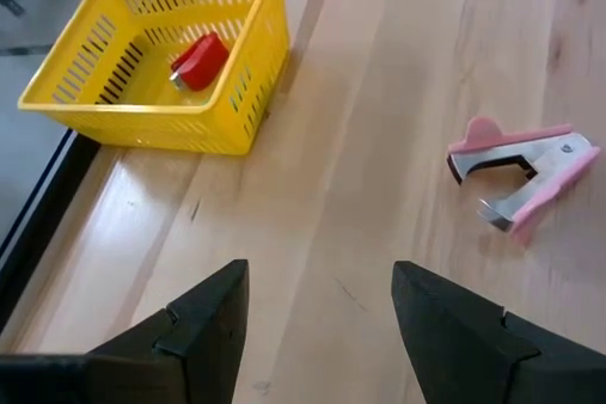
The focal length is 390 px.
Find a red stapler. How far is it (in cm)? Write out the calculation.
Position in the image: (199, 60)
Endpoints: (178, 87), (223, 42)
Size in pixels = √((223 - 178)² + (87 - 42)²) = 64 px
True size ≈ 4.4 cm
Depth = focal length · true size / size in pixels = 390 · 4.4 / 64 = 26.8 cm
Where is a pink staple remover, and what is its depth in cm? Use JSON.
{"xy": [527, 164], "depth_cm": 15.8}
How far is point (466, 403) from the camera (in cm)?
7.2
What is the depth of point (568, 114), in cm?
17.4
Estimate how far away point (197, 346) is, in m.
0.064
